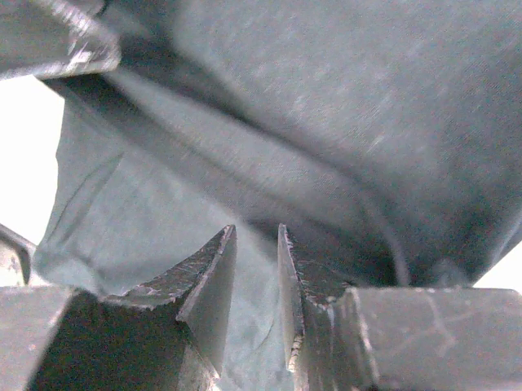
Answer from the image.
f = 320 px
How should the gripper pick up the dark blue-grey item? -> Pinch one of its raised folds between the fingers and lift slowly so it doesn't slip or snag.
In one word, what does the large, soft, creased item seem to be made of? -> Fabric
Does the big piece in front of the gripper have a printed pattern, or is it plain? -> It looks plain, with no printed pattern, just folds and creases.
How big is the gap between the gripper tips and the rumpled cloth @ (x=367, y=106)? Roughly is fine. -> 74 millimetres away.
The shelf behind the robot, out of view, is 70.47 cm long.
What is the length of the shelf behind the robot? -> 70.47 cm
